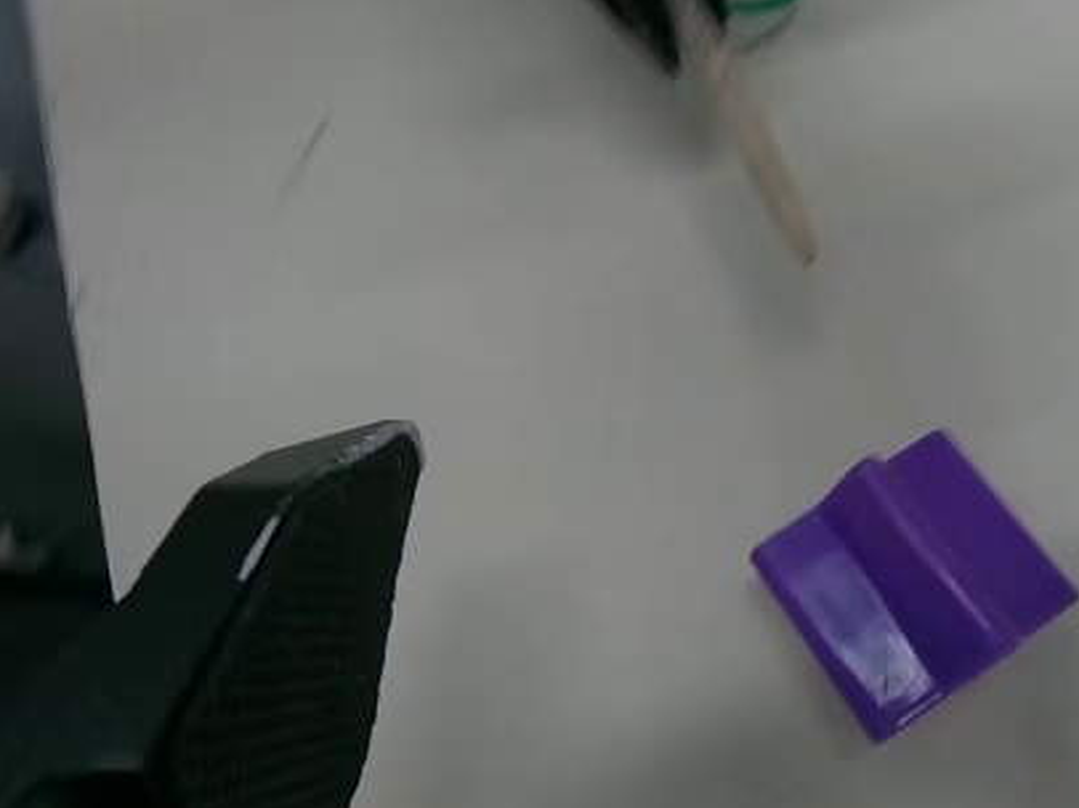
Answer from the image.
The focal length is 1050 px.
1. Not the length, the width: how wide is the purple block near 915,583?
1.2 in
